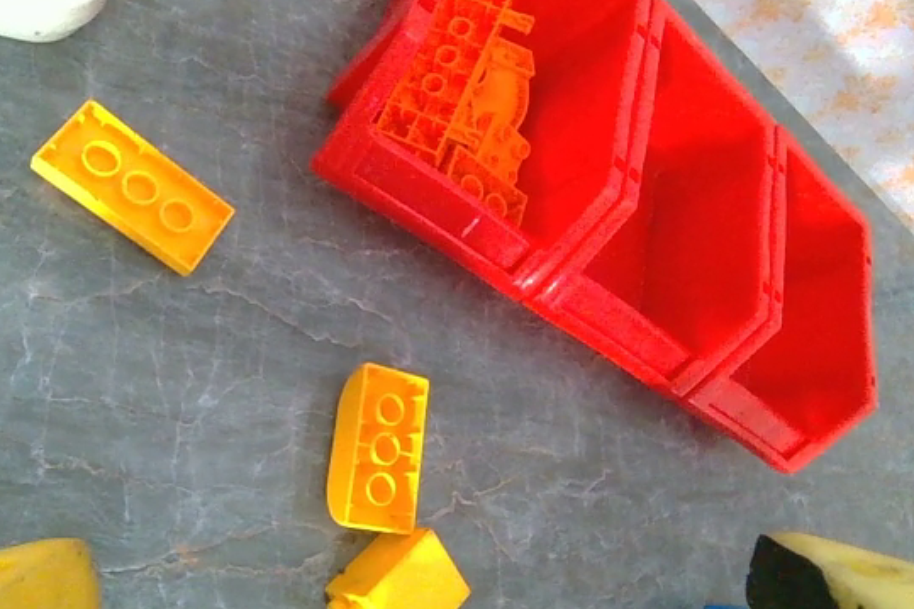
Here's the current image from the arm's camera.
**Exercise: find the lateral displacement from the fingertips to the yellow lego @ (95, 158). I need it in inches.**
left 4.5in

**Exercise: find the lateral displacement from the fingertips to the yellow brick @ (373, 477). I need it in inches.**
left 0.7in

**For the yellow lego @ (95, 158), give the up-or-down offset from the gripper's boresight in the wrist image. I need it in inches.**
up 0.9in

**How far forward of the tool tip is the yellow lego @ (95, 158), along the tool axis in inches?**
6.5in

